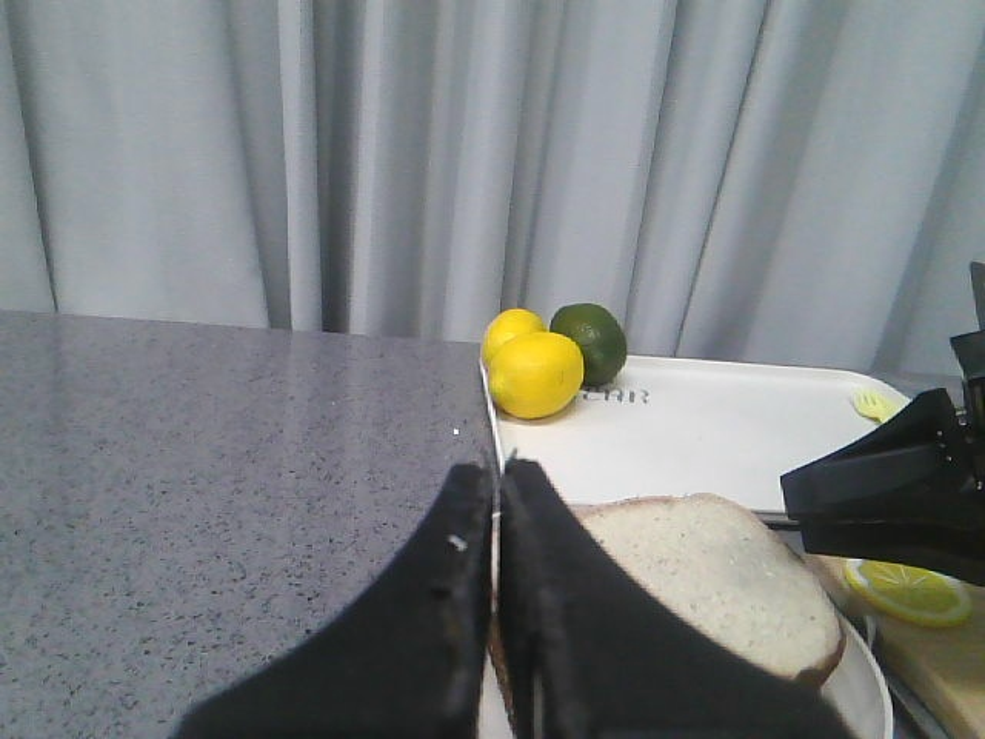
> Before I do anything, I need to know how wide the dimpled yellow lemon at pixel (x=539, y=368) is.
About 0.071 m, judging by the image.
